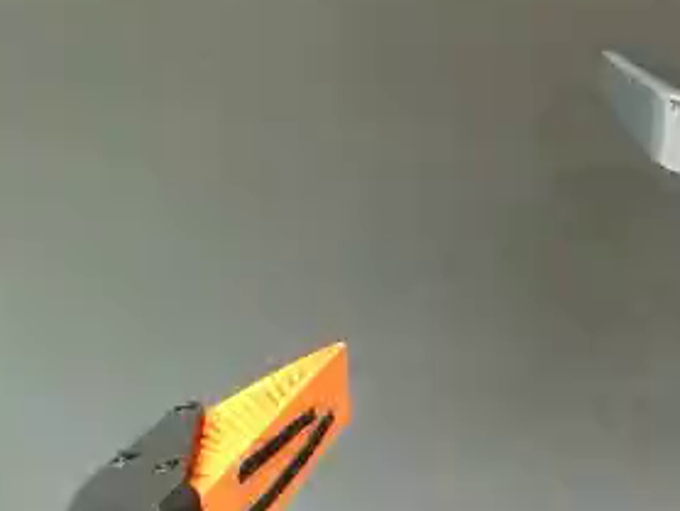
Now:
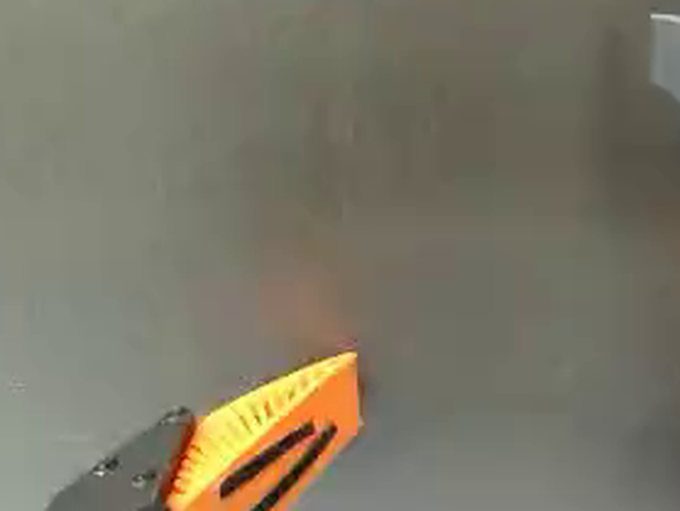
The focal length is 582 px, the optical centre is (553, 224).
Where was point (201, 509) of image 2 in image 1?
moved
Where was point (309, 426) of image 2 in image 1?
on the gripper
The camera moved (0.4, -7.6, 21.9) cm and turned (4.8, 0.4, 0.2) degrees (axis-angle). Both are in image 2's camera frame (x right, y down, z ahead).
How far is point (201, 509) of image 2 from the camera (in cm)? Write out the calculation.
Same point in image 1: it moved, so can't triangulate
Depth ≈ 11.8 cm
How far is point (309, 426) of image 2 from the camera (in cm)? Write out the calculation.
Same point in image 1: it moves with the camera, so can't triangulate
Depth ≈ 15.9 cm
